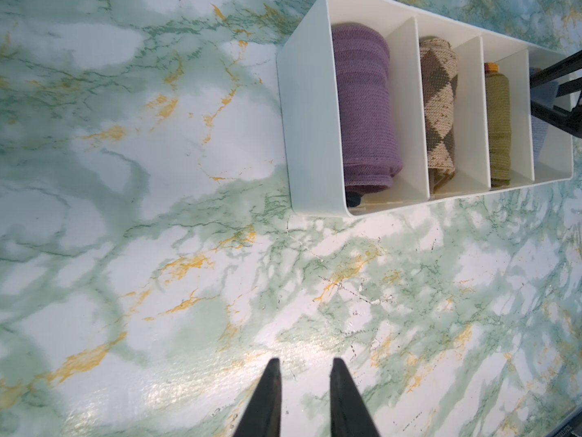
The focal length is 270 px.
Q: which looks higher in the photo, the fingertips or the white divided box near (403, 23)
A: The white divided box near (403, 23) is higher in the photo.
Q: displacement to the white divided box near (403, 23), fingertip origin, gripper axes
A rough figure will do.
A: You'd move 7 centimetres right, 11 centimetres up and 16 centimetres forward.
